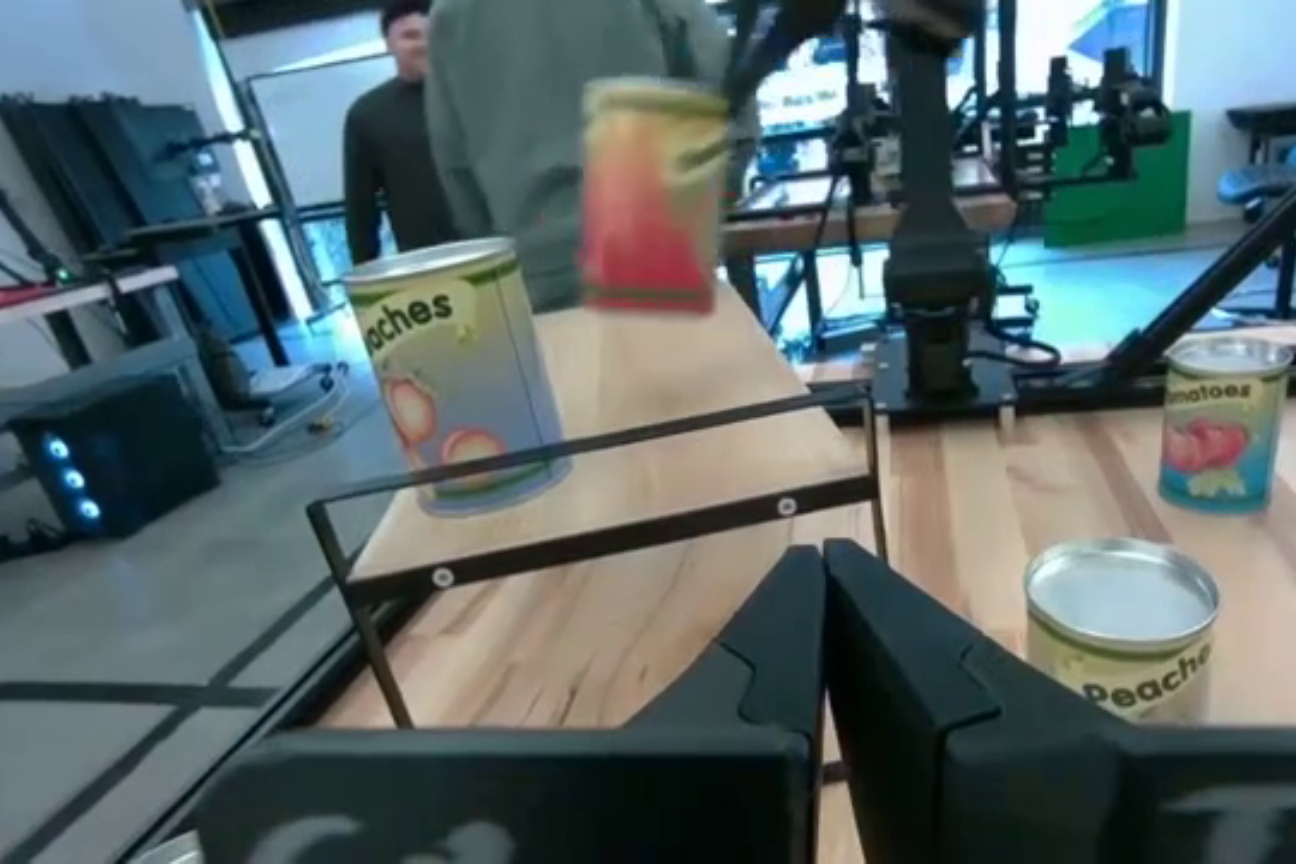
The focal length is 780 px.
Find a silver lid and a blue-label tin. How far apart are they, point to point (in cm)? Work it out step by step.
Silver lid: at (1124, 591), depth ≈ 29.5 cm
Blue-label tin: at (1225, 399), depth ≈ 46.6 cm
Offset in the image plane ≈ 16.7 cm
Depth offset = 46.6 - 29.5 = 17.1 cm
Total distance = sqrt(offset in the image plane^2 + depth offset^2) = sqrt(16.7^2 + 17.1^2) = 23.9 cm
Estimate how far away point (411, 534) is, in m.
0.304
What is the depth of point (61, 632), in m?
2.161
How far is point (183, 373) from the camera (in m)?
3.099
